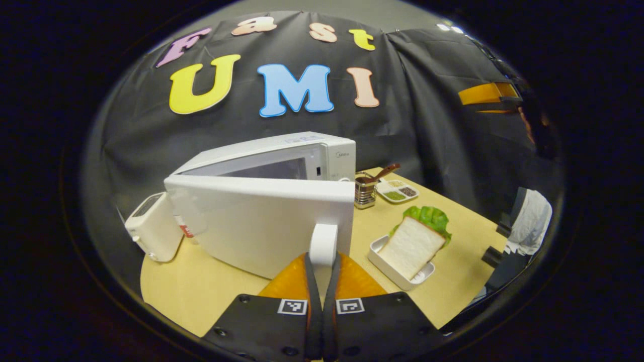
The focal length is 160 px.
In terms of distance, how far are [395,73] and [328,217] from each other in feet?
3.80

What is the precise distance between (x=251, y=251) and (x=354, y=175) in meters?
0.32

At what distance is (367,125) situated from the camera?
0.83 m

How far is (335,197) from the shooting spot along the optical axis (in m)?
0.13

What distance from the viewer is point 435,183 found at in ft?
2.95

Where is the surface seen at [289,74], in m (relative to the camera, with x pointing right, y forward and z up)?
(-0.155, 0.576, 0.582)

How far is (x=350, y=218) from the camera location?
13.8 centimetres

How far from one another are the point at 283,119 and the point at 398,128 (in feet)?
2.28

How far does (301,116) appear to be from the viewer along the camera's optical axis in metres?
0.69

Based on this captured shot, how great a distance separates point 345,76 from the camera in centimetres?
68.5

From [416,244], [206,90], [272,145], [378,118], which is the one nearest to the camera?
[416,244]

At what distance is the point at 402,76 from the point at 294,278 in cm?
124.0

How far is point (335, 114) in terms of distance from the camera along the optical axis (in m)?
0.75

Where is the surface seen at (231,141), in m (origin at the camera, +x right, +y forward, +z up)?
(-0.387, 0.584, 0.208)

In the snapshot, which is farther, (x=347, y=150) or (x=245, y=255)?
(x=347, y=150)

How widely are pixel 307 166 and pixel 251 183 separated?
0.24 metres

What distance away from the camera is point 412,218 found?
0.932ft

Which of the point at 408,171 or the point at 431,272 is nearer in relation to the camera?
the point at 431,272

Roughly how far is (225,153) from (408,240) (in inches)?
18.09

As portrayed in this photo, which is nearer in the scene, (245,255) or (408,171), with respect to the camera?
(245,255)

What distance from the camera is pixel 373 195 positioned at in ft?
1.80

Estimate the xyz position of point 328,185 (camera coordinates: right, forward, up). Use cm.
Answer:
(0.6, 14.5, -0.2)

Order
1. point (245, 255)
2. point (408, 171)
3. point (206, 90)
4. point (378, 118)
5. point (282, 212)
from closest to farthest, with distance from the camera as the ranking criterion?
point (282, 212) → point (245, 255) → point (206, 90) → point (378, 118) → point (408, 171)
